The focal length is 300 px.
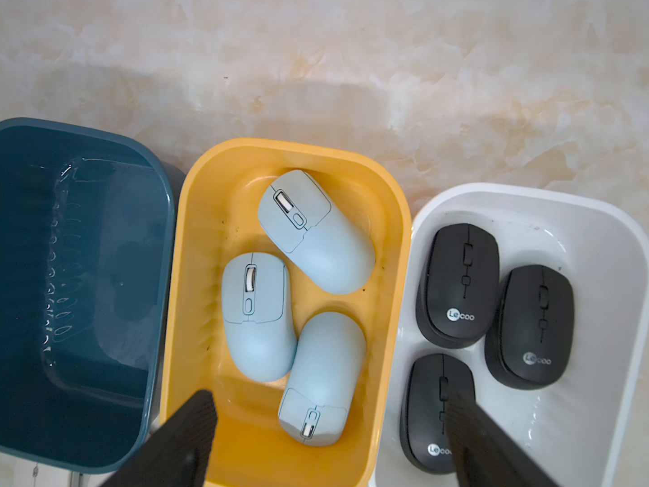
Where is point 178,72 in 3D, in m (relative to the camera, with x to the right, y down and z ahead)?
(-0.131, -0.143, 0.274)

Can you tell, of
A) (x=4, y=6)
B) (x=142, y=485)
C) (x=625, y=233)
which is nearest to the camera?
(x=142, y=485)

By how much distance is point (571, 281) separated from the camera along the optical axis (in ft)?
0.81

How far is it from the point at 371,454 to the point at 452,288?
12.7 centimetres

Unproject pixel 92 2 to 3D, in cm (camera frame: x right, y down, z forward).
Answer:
(-20.9, -20.3, 27.6)

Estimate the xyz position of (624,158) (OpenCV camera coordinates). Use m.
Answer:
(0.251, -0.066, 0.245)

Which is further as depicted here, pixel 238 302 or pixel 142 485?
pixel 238 302

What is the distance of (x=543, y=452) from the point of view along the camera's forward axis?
256 mm

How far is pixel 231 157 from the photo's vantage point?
0.22 metres

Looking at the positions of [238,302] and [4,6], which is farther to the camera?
[4,6]

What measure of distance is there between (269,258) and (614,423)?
27.0cm

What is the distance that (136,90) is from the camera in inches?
10.96

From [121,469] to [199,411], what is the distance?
2.5cm

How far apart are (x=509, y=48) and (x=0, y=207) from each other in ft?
1.38

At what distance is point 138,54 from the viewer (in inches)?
10.86

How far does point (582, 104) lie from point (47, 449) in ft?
1.64

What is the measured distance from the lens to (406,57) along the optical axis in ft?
0.84

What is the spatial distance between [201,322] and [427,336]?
191 mm

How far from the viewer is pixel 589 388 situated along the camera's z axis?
221 mm

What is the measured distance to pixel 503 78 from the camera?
0.25 m

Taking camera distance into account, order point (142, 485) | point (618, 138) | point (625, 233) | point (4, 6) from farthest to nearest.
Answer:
point (4, 6) > point (618, 138) > point (625, 233) > point (142, 485)

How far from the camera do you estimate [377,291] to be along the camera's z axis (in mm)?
261

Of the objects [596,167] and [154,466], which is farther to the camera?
[596,167]
